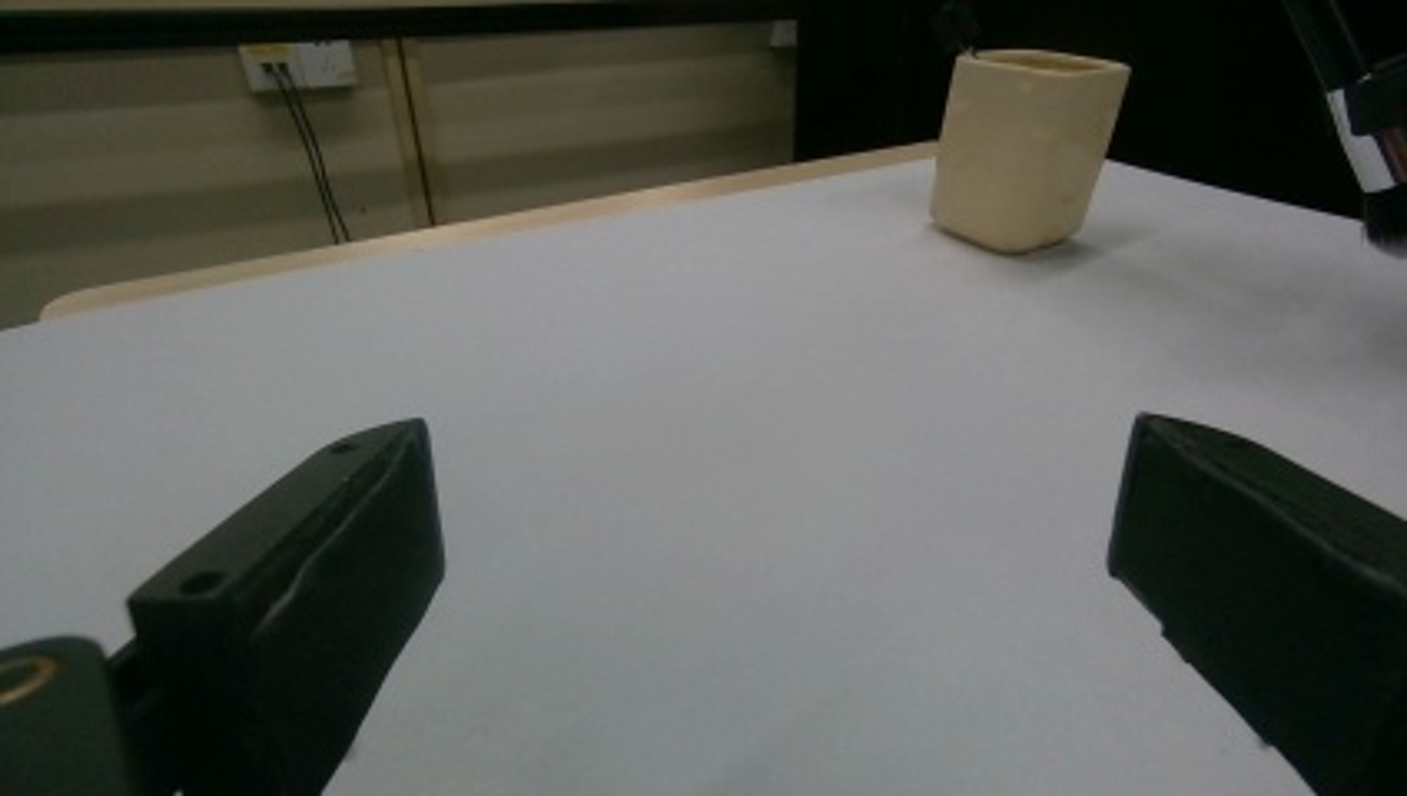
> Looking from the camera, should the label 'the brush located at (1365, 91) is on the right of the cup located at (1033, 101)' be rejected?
No
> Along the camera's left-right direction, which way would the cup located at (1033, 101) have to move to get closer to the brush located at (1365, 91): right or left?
Right
